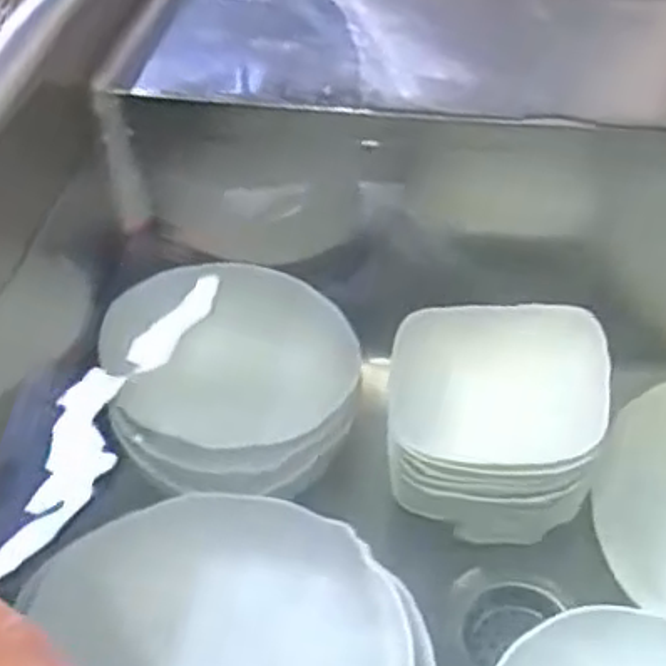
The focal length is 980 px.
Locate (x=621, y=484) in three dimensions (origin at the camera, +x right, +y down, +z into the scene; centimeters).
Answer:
(20.5, 10.8, 67.1)

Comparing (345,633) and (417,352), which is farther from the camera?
(417,352)

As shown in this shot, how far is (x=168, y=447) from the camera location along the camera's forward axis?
0.64 metres

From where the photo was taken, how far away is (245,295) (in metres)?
0.68

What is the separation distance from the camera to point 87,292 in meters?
0.69

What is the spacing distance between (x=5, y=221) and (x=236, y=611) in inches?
12.37

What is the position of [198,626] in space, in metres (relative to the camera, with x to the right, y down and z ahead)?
(-0.078, 0.173, 0.580)

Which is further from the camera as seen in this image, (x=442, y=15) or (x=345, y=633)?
(x=442, y=15)

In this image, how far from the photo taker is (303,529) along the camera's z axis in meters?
0.56

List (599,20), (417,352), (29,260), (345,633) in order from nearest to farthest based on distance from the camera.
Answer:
(345,633) < (417,352) < (29,260) < (599,20)

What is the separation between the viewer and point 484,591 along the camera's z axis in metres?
0.63

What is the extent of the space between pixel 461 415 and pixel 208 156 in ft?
0.84

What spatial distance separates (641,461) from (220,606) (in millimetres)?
303

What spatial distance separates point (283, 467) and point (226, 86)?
26.5cm

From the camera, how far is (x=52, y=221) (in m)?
0.70

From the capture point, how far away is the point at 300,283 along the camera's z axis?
2.271 feet

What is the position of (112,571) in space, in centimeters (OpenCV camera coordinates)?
(-12.6, 13.9, 58.0)

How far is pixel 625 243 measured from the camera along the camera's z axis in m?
0.64

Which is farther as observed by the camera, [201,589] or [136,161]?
[136,161]

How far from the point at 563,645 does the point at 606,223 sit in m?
0.29

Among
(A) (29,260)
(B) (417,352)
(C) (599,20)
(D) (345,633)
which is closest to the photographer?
(D) (345,633)

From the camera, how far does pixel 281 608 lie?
570mm

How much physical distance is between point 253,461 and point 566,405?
0.655 feet
